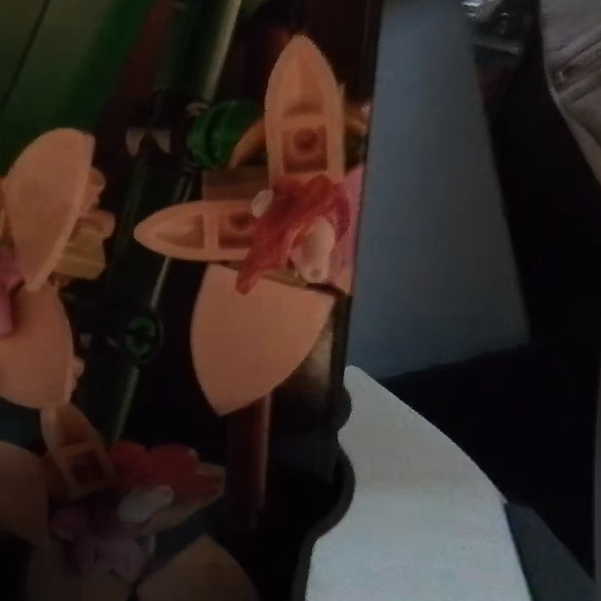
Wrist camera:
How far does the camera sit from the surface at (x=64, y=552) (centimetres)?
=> 8.4 cm
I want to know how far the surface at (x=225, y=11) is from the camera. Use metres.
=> 0.074 m
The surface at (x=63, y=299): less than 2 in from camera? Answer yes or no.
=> no
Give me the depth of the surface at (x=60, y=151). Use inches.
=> 2.9 in
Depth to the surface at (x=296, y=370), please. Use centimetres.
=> 8.6 cm
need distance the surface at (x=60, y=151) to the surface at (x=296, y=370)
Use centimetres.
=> 4.1 cm
